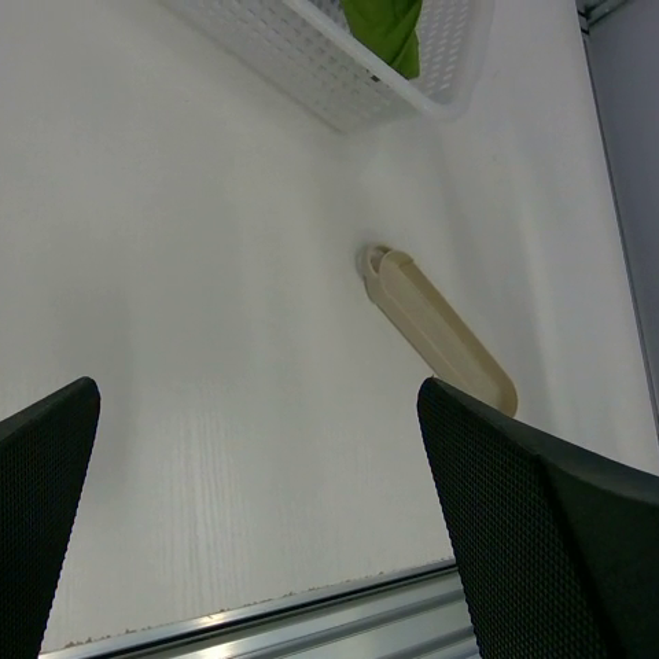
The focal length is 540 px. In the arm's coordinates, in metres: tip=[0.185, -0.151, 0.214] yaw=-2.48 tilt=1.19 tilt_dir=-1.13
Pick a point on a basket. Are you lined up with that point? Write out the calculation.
Basket: pixel (299, 41)
Spot straight below the gripper: (93, 439)
Offset right in the picture ≈ 0.102 m
Offset up in the picture ≈ 0.273 m
Picture right, in the arm's axes = (cos(yaw), sin(yaw)) = (cos(-2.48), sin(-2.48)) = (-0.789, -0.614)
Picture up, in the arm's axes = (-sin(yaw), cos(yaw)) = (0.614, -0.789)
Move = offset right × picture right + offset up × picture up = 0.102 × (-0.789, -0.614) + 0.273 × (0.614, -0.789) = (0.087, -0.278) m
New position = tip + move = (0.185, -0.151) + (0.087, -0.278) = (0.272, -0.429) m
Distance to move = √(0.087² + (-0.278)²) = 0.291 m
Lined up (within 0.02 m)? 0.291 ≥ 0.02, so no
